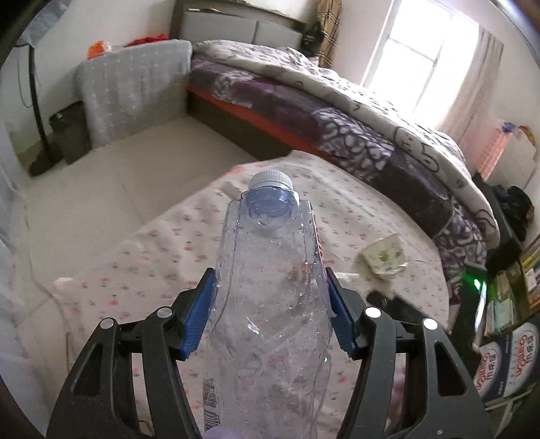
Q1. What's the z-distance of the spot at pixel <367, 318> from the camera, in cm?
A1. 6.9 centimetres.

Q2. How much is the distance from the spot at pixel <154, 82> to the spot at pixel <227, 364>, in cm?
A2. 126.7 centimetres.

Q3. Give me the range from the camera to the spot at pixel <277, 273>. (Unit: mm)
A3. 96 millimetres.

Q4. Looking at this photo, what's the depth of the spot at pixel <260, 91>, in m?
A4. 0.741 metres.

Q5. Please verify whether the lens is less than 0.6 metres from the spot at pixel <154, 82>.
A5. Nope.

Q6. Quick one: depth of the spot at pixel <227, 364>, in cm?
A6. 7.6 centimetres.

